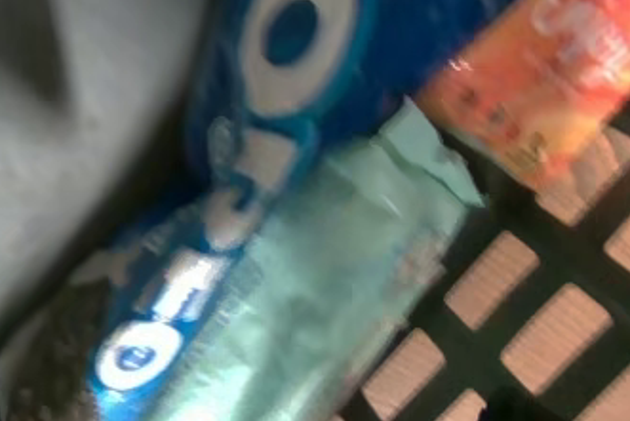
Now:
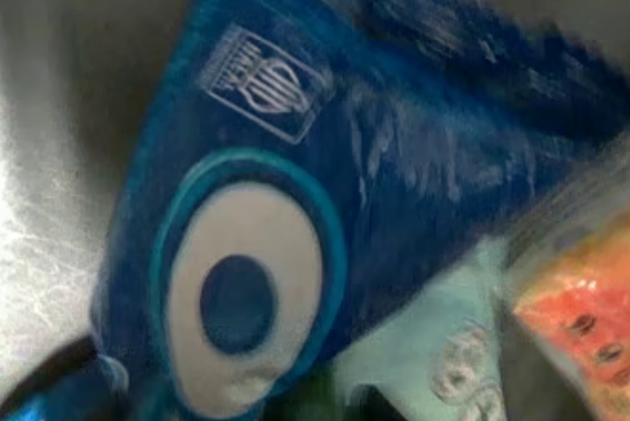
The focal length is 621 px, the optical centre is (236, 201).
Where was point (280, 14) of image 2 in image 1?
out of view
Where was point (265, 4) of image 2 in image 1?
out of view
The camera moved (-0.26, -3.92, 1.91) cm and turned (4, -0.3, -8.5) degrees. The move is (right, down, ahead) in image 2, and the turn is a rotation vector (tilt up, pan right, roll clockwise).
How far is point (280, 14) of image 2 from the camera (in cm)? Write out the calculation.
Match in image 1: out of view, so can't triangulate
Estimated depth ≈ 7.7 cm
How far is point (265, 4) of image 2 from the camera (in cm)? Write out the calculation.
Match in image 1: out of view, so can't triangulate
Estimated depth ≈ 7.8 cm
